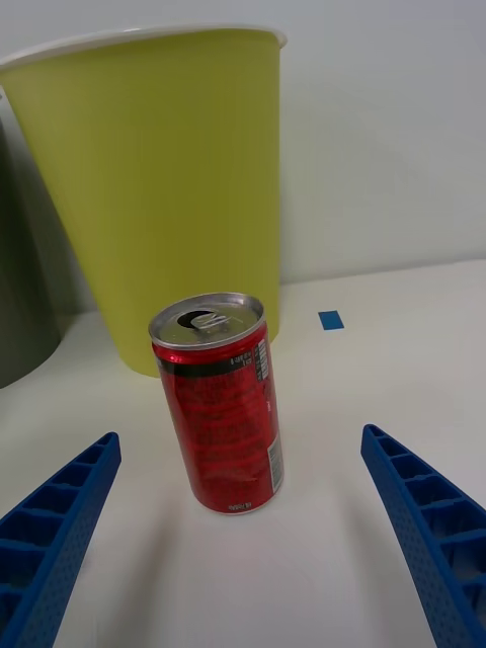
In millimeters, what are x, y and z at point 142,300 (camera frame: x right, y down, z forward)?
(-73, -18, 292)

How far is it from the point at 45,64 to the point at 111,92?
0.124ft

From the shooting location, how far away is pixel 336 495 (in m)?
0.207

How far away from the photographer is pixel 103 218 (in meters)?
0.262

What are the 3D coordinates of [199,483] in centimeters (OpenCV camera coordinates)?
(-2.1, 7.9, 19.7)

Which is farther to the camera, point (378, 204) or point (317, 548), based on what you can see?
point (378, 204)

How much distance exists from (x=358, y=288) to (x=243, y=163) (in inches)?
8.97

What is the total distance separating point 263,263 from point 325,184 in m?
0.164

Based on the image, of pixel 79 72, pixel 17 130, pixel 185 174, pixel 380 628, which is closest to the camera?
pixel 380 628

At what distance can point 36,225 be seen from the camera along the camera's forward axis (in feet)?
1.392

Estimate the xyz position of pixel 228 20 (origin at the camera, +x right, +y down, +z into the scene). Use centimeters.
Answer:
(-1.2, -27.1, 34.9)

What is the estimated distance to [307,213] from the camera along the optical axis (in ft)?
1.432

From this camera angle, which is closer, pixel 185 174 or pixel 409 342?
pixel 185 174

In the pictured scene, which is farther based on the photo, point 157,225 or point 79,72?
point 157,225

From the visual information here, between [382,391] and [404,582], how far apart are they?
5.20 inches

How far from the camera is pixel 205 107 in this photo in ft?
0.759

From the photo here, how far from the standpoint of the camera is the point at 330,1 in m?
0.345

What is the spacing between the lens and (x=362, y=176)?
0.420 m

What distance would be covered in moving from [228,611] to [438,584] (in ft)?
0.369

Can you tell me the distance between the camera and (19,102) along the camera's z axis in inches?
9.50

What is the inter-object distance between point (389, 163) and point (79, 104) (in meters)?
0.316

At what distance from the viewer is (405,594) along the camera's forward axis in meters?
0.161

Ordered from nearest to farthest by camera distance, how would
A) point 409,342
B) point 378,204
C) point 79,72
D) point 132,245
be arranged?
point 79,72
point 132,245
point 409,342
point 378,204
